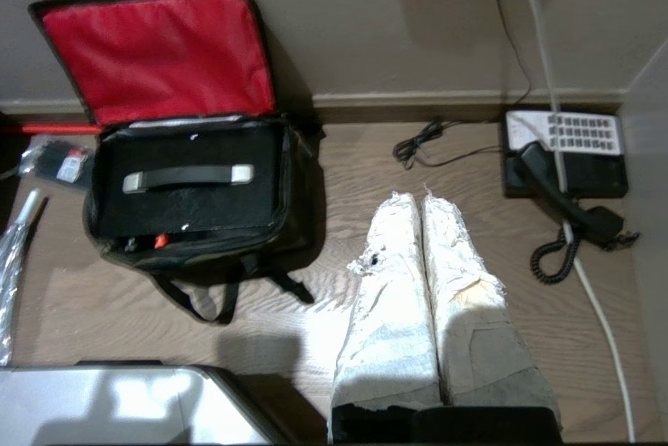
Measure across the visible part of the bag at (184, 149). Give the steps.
Actual span ≈ 32.1 cm
Opposite edges: (92, 173), (292, 122)
Span in pixels = √((292 - 92)² + (173 - 122)²) = 206 px
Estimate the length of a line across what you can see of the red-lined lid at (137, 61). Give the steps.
Actual span ≈ 31.1 cm
Opposite edges: (63, 64), (265, 57)
Span in pixels = √((265 - 63)² + (64 - 57)²) = 202 px
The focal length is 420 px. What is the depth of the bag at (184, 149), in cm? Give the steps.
Distance from the camera = focal length × actual span / span in pixels = 420 × 32.1 / 206 = 65.4 cm
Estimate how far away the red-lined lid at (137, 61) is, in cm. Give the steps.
Distance from the camera = focal length × actual span / span in pixels = 420 × 31.1 / 202 = 64.7 cm
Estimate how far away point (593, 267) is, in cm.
72.0
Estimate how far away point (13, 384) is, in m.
0.449
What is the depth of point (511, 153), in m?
0.737
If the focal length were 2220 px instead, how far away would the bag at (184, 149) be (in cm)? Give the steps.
Distance from the camera = focal length × actual span / span in pixels = 2220 × 32.1 / 206 = 345.9 cm
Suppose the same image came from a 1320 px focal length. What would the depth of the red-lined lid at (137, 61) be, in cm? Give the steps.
Distance from the camera = focal length × actual span / span in pixels = 1320 × 31.1 / 202 = 203.2 cm
